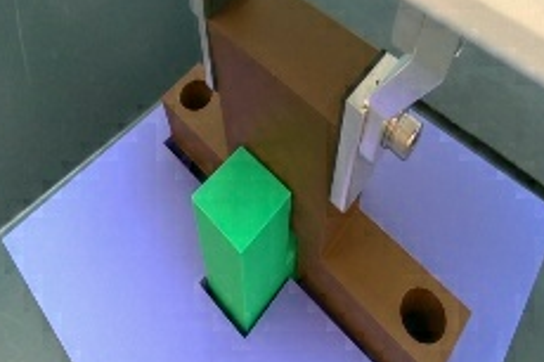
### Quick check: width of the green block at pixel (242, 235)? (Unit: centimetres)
Around 4.2 centimetres

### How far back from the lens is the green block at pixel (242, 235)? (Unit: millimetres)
Around 145 millimetres

